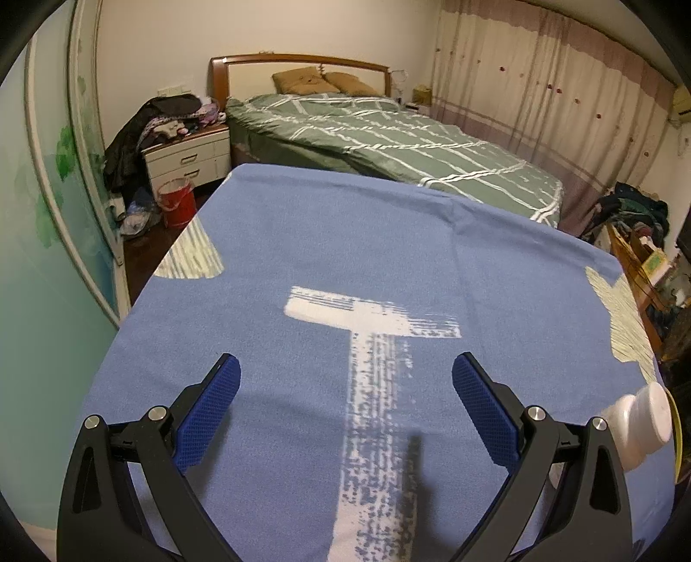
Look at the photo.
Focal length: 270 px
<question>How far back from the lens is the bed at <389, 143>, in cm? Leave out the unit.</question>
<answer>110.0</answer>
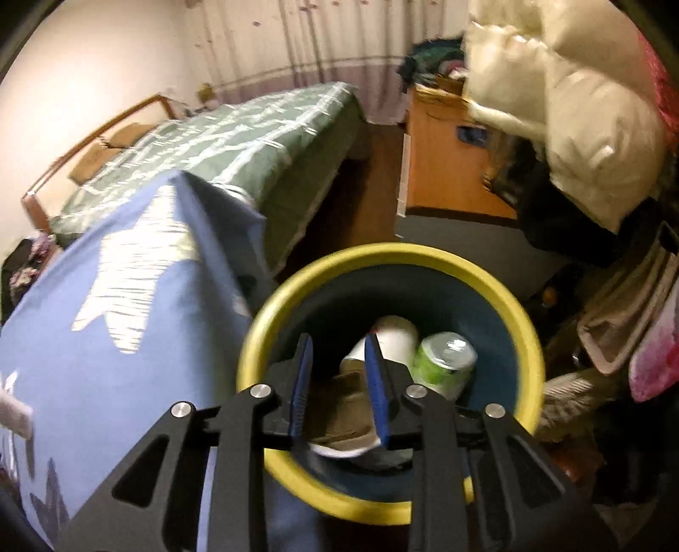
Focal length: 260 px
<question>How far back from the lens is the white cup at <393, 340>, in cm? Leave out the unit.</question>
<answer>27.0</answer>
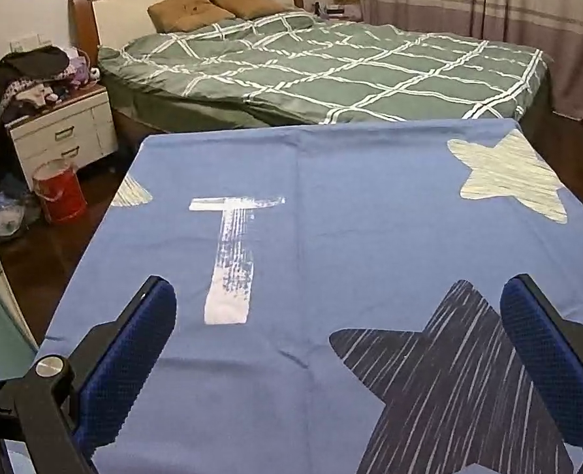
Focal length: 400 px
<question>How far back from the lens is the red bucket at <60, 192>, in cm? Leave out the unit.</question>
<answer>169.1</answer>
